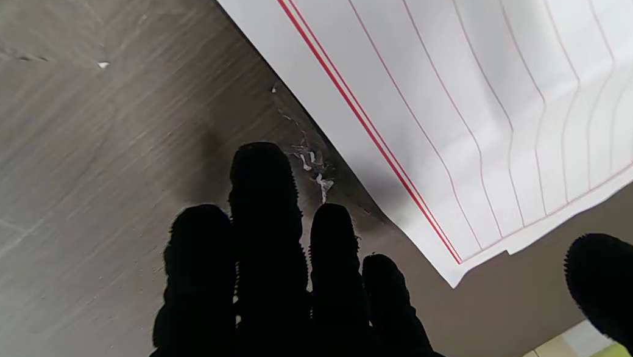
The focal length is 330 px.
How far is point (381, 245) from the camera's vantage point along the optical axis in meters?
0.19

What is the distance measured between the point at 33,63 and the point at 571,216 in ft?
0.98

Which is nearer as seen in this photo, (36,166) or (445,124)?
(36,166)

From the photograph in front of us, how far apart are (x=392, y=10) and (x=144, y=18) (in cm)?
7.8

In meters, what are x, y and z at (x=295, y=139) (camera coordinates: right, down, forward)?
(-0.008, -0.016, 0.136)

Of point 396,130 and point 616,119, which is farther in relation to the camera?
point 616,119

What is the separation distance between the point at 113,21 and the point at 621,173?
0.29m

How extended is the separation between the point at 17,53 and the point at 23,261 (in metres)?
0.09

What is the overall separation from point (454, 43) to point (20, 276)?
20.0cm

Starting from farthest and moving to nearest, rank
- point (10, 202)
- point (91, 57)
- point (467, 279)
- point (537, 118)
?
point (467, 279)
point (537, 118)
point (10, 202)
point (91, 57)

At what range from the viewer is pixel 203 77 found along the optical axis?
113mm

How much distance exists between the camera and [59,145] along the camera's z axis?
4.56 inches

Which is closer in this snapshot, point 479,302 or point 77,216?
point 77,216

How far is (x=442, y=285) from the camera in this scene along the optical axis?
0.794ft

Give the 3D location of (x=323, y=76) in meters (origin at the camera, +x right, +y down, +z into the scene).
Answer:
(0.003, -0.037, 0.122)

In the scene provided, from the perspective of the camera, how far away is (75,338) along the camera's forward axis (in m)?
0.17

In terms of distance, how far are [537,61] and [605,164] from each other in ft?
0.37

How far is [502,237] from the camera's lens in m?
0.21

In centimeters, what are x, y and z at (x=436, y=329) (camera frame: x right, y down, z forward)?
(10.7, 13.4, 28.5)

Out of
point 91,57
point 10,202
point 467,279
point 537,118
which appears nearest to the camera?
point 91,57

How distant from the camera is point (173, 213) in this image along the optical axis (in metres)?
0.14

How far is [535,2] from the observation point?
0.12m

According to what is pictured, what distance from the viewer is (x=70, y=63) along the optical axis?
0.335 ft
